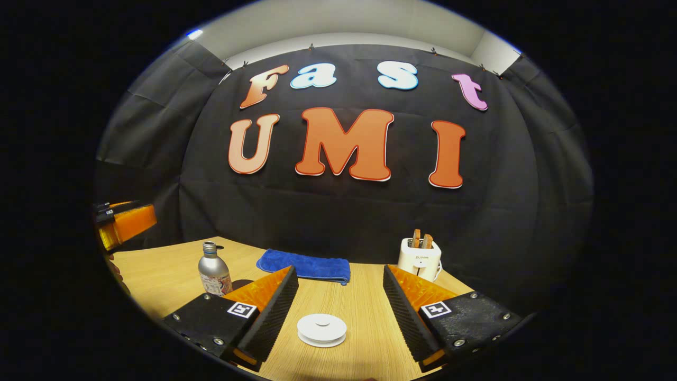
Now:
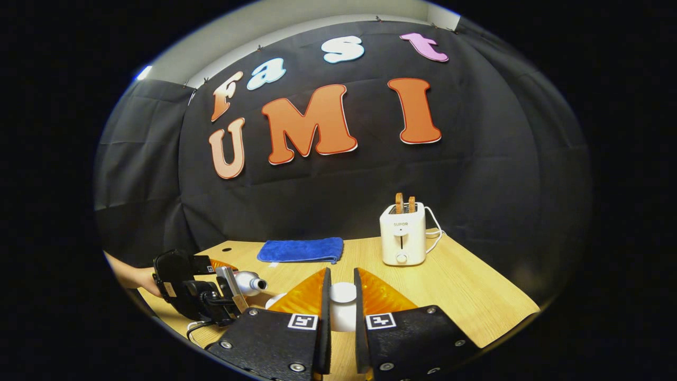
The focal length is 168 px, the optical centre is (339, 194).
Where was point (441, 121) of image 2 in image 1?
[465, 170]
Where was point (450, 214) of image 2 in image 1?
[450, 253]
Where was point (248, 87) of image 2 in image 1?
[292, 84]
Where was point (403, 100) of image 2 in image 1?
[440, 143]
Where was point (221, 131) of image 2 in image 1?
[248, 121]
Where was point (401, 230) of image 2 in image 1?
[421, 263]
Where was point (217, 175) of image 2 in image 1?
[228, 166]
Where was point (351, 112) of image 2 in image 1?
[393, 143]
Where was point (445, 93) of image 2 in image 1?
[475, 143]
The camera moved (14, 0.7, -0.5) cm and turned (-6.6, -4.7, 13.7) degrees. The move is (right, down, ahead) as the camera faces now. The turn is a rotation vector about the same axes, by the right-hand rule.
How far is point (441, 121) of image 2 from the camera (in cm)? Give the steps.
Same point in image 1: (465, 170)
Lens distortion: too large to triangulate
Estimated depth ≈ 48.9 cm
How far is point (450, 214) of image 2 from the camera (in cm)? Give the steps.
Same point in image 1: (450, 253)
Lens distortion: too large to triangulate
Estimated depth ≈ 57.3 cm
